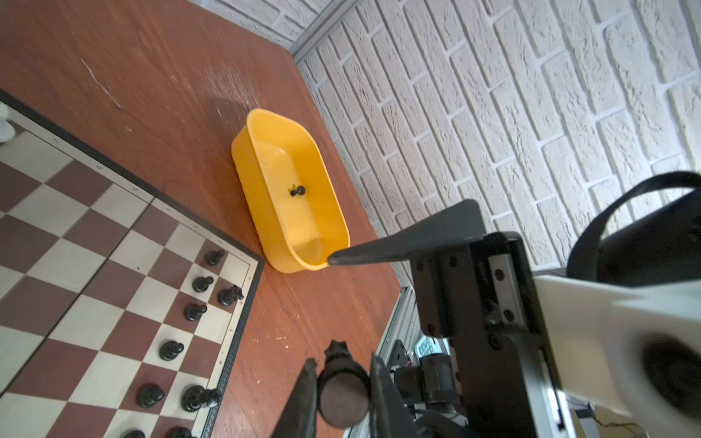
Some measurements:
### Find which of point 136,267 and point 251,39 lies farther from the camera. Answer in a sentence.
Of the pair point 136,267 and point 251,39, the one farther out is point 251,39.

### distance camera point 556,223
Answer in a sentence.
In camera coordinates, point 556,223 has a depth of 0.580 m.

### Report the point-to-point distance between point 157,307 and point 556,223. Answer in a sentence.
The direct distance between point 157,307 and point 556,223 works out to 0.765 m.

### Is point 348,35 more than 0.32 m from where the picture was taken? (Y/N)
Y

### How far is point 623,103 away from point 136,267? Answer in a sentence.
Between point 623,103 and point 136,267, the distance is 0.815 m.

